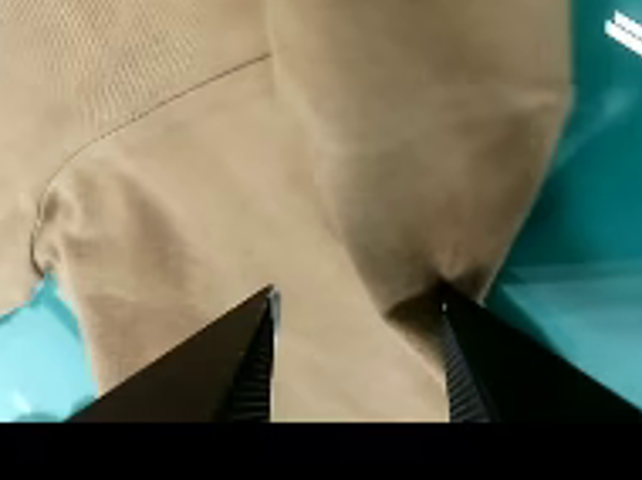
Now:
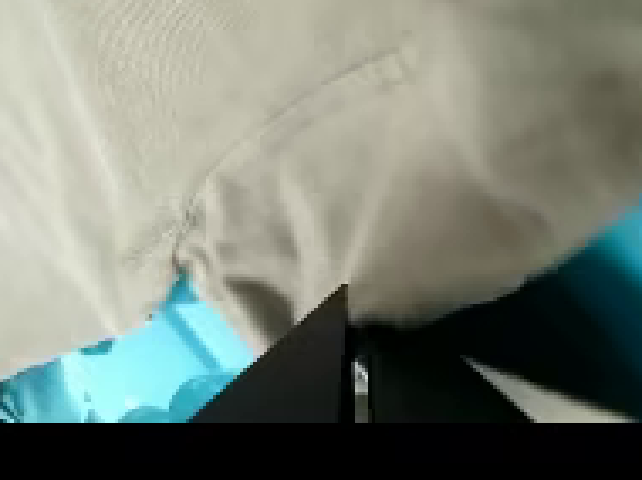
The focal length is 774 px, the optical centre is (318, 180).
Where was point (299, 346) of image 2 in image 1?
on the gripper
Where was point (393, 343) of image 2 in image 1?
on the gripper
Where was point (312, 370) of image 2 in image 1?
on the gripper
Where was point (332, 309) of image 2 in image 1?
on the gripper
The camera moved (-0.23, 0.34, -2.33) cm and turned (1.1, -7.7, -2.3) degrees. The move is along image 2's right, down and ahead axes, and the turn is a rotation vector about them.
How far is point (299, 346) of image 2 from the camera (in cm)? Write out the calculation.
Same point in image 1: it moves with the camera, so can't triangulate
Depth by eye ~ 13.3 cm
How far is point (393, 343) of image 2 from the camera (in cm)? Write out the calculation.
Same point in image 1: it moves with the camera, so can't triangulate
Depth by eye ~ 13.5 cm
